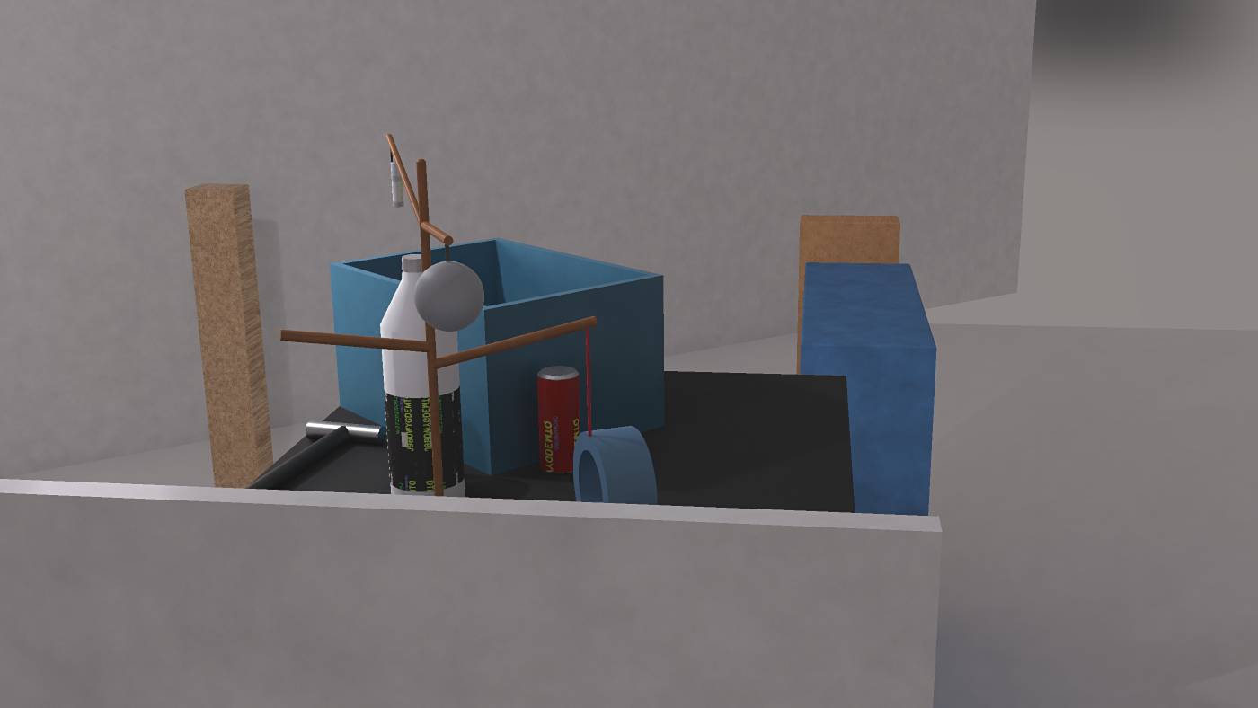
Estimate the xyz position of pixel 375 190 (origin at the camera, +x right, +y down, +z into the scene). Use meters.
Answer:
(-0.924, -0.597, 4.845)

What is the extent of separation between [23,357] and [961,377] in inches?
136.14

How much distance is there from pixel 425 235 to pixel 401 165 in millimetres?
128

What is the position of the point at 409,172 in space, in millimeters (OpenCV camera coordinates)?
(-809, -667, 4901)

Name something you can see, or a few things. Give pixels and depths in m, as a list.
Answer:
- bottle (415,398): 1.526 m

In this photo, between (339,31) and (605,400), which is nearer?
(605,400)

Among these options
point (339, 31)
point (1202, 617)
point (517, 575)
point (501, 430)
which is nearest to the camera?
point (517, 575)

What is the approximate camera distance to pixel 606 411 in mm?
1826

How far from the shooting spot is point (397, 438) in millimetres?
1547

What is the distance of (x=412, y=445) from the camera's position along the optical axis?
1542mm

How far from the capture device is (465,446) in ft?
5.759

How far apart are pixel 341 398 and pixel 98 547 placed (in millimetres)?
1298

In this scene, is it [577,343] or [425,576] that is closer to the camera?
[425,576]

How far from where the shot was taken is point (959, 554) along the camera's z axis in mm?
3691

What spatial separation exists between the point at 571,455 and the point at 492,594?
3.353 feet

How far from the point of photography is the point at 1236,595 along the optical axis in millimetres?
3427

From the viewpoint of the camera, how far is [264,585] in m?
0.706

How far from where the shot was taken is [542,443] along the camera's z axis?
1713 millimetres
